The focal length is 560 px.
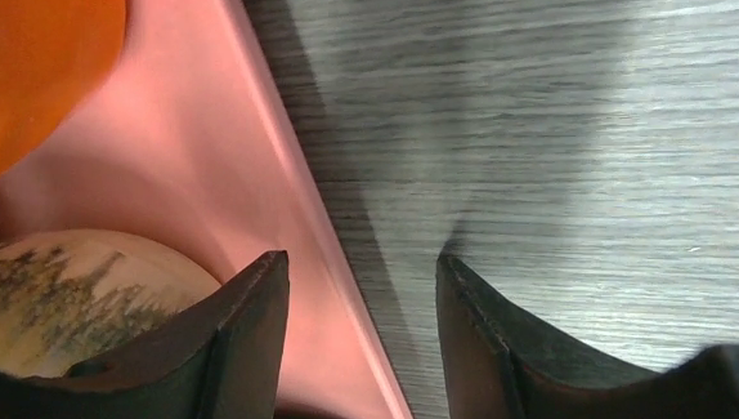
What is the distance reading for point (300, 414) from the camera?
20.9cm

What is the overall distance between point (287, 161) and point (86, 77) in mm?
45

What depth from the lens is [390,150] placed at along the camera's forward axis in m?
0.13

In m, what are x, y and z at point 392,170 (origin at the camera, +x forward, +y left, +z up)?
(0.137, -0.006, 0.010)

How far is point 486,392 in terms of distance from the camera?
3.33 inches

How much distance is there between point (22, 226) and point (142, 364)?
0.421ft

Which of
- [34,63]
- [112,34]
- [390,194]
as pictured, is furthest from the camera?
[390,194]

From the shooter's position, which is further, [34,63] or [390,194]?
[390,194]

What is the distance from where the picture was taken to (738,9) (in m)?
0.10

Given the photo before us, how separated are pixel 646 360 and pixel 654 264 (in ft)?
0.11

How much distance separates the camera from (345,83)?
12.6cm

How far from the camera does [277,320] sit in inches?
5.19

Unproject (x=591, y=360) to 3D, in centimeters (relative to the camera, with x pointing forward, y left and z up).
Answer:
(7.8, -3.1, -2.1)

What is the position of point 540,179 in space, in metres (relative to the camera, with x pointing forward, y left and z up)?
(0.128, -0.039, 0.007)

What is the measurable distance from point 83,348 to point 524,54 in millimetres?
110

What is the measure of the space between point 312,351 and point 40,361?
0.09 meters

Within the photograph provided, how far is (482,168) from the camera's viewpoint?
130 millimetres

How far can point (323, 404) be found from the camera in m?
0.20

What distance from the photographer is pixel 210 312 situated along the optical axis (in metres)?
0.10

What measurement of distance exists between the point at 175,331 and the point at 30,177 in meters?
0.11

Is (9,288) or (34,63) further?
(9,288)

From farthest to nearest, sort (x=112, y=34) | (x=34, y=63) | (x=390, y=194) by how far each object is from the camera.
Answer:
1. (x=390, y=194)
2. (x=112, y=34)
3. (x=34, y=63)
